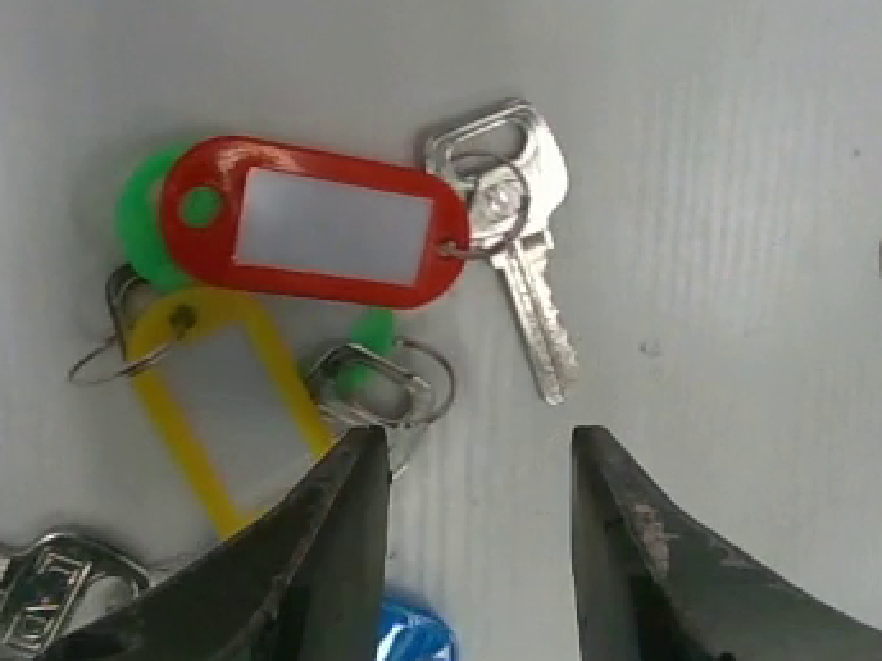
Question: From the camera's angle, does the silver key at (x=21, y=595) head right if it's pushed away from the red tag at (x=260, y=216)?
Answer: no

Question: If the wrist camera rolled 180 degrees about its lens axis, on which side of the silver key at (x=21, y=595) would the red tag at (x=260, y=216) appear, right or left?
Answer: left

